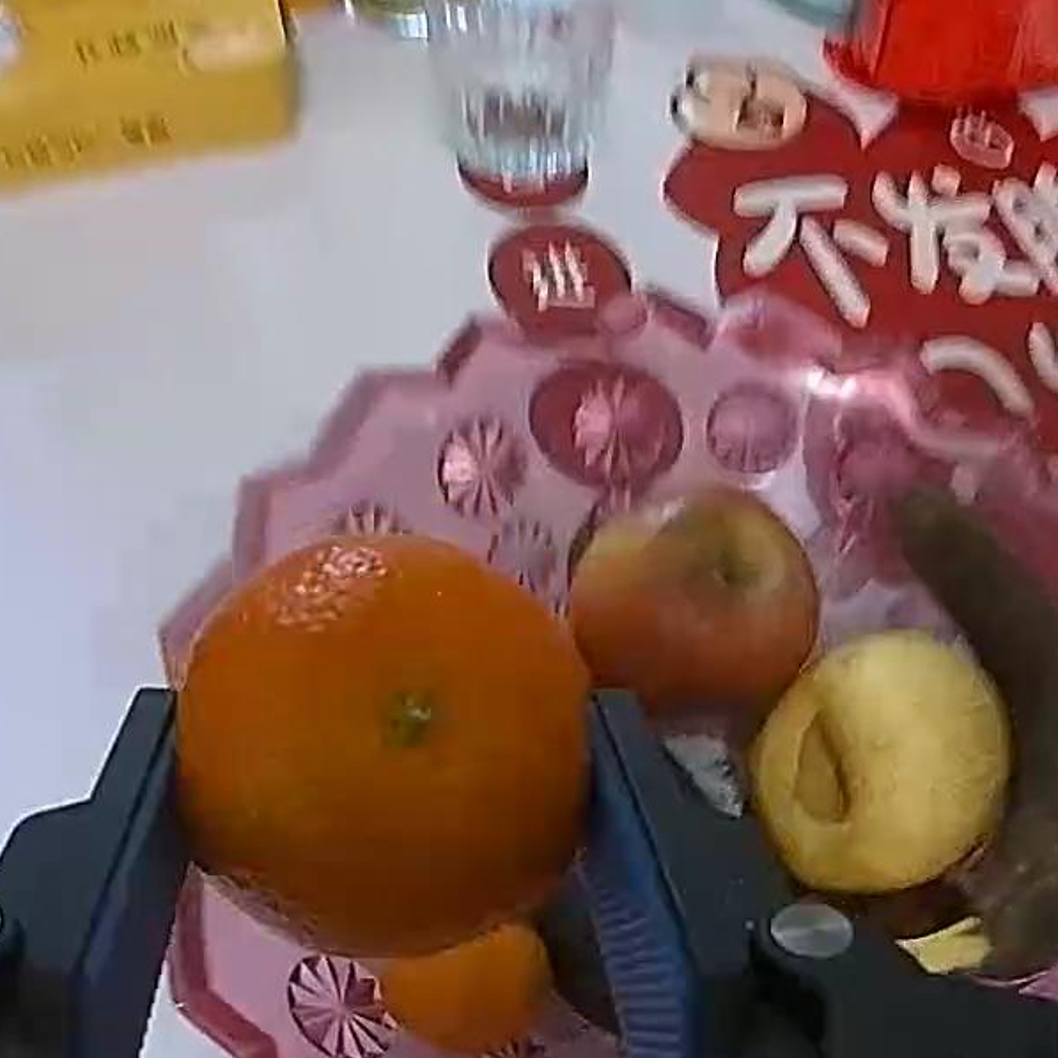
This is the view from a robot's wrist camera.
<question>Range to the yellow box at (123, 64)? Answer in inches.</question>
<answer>17.3 in</answer>
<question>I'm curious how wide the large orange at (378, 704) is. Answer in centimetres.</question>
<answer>4.0 cm</answer>
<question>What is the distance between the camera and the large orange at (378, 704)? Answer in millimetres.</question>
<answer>97 mm</answer>
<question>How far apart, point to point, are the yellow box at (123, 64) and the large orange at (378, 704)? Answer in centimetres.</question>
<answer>40.4 cm</answer>
